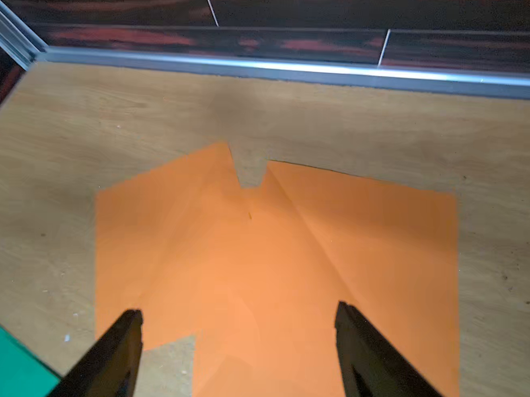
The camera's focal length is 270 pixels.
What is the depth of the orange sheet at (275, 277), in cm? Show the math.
Actual size ≈ 35.8 cm
Edge pixels: (96, 276), (456, 279)
Size in the image = √((456 − 96)² + (279 − 276)²) = 360 px
Distance = focal length × actual size / size in the image = 270 × 35.8 / 360 = 26.9 cm
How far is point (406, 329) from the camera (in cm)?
22.5
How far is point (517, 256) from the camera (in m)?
0.229
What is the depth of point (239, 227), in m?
0.296
